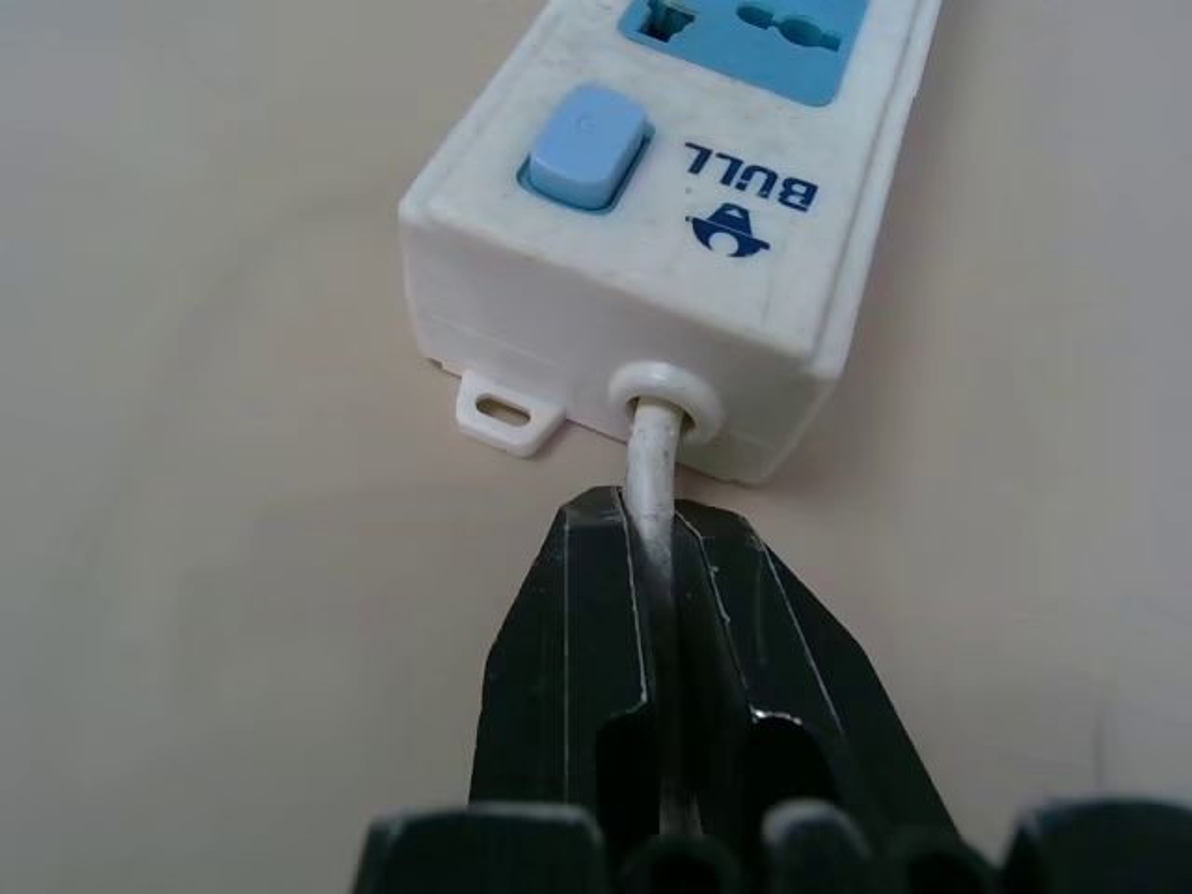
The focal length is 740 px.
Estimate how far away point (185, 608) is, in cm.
10.6
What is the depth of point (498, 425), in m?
0.121
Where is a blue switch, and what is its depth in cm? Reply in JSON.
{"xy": [587, 140], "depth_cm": 9.6}
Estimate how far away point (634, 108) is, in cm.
9.9
